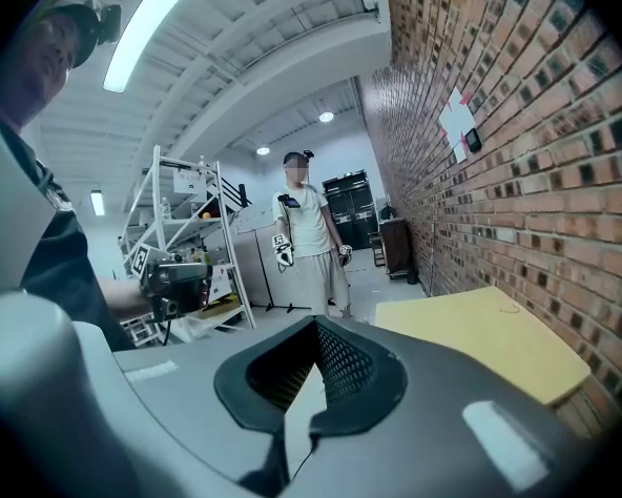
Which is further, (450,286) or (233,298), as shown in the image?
(233,298)

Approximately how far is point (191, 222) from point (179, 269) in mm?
1120

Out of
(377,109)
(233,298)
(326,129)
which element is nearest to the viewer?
(233,298)

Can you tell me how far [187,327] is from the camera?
0.89m

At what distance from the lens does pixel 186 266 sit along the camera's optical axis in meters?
0.24

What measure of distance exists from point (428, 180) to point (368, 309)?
1714mm

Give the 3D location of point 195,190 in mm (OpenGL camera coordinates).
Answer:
(-965, 475, -1109)

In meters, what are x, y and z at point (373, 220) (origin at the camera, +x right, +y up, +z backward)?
(2.371, 1.084, -5.696)

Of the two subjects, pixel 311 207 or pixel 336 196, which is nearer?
pixel 311 207

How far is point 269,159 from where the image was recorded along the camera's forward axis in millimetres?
6646

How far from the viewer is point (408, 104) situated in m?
0.93

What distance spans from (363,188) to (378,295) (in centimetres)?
463.7

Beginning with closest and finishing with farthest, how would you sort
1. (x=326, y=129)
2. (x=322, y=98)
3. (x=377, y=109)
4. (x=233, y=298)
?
(x=233, y=298)
(x=377, y=109)
(x=322, y=98)
(x=326, y=129)

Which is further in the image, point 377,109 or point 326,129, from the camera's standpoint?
point 326,129

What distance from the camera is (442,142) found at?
692 mm

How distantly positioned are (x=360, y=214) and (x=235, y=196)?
457.4 cm

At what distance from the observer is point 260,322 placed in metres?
2.29

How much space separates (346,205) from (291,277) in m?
4.61

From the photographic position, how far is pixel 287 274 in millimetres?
2454

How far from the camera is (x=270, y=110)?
1.31m

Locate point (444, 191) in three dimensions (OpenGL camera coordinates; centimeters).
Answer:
(96.5, 40.1, -89.2)

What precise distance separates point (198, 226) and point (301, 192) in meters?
1.01

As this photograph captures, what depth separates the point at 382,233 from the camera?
2547 mm
